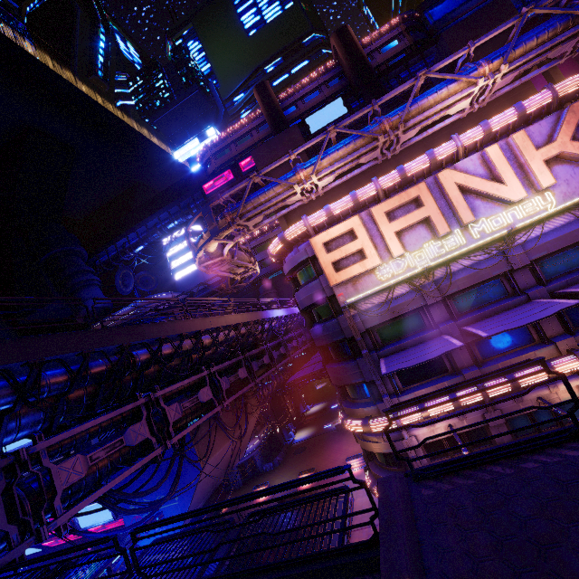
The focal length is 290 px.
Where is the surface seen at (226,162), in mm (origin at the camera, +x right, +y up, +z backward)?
(-12536, 25342, -57719)

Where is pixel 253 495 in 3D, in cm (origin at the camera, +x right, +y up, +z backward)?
(-64, -367, -516)

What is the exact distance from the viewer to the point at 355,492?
28.1 meters

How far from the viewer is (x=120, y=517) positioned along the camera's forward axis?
20250 millimetres

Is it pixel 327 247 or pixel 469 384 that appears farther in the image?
pixel 327 247

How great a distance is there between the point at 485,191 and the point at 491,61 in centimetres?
595

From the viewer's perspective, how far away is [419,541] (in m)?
3.75

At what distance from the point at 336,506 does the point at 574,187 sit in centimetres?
1938

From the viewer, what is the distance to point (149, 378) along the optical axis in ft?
45.3

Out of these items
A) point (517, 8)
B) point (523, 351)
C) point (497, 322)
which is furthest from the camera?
point (517, 8)

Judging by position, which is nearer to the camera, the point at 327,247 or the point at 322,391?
the point at 327,247

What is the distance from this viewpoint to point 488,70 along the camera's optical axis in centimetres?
1395

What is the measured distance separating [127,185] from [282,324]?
66.3 meters

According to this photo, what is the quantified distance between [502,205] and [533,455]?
16015 mm

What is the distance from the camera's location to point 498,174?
15680mm

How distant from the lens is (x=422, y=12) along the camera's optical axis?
49.6 m

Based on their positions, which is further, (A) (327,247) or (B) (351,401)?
(B) (351,401)

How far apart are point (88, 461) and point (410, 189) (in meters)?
19.4

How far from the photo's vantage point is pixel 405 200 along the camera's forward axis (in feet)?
55.4

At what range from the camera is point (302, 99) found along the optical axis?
53.7 metres

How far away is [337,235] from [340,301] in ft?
13.6

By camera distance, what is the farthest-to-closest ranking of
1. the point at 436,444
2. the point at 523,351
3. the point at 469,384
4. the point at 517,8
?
the point at 517,8
the point at 436,444
the point at 523,351
the point at 469,384

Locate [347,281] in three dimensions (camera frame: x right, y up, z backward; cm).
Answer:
(369, 49, -1830)
